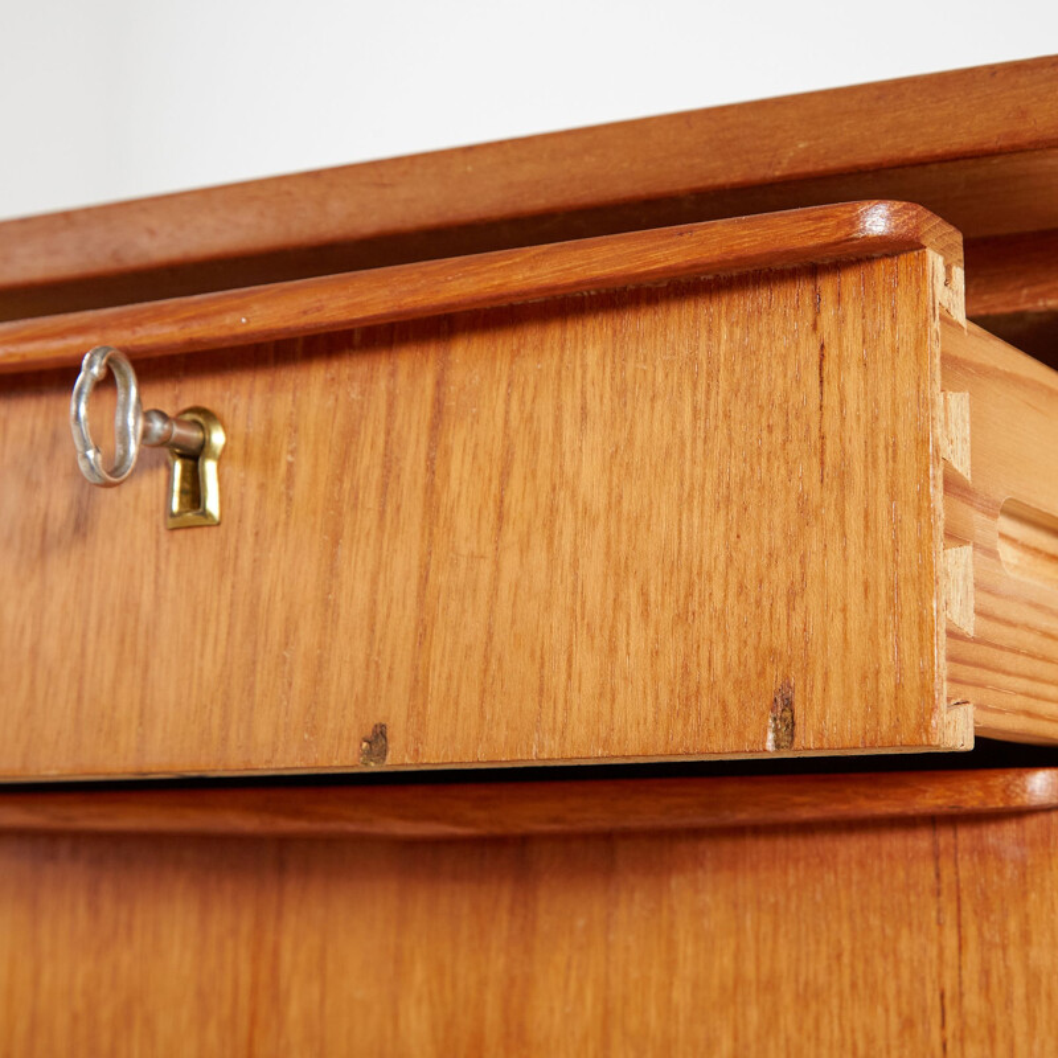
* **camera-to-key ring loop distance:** 16.5 inches
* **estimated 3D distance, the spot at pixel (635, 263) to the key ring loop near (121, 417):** 3.9 inches
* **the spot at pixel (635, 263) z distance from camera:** 15.6 inches
